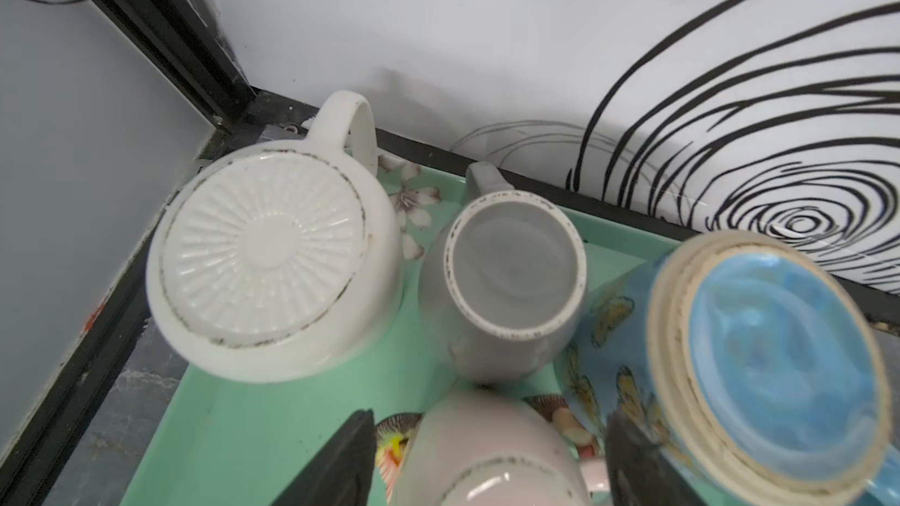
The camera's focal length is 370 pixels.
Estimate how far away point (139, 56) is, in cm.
23.4
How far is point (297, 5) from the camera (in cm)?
22.5
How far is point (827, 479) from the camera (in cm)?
10.8
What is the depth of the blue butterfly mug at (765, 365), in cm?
12.0
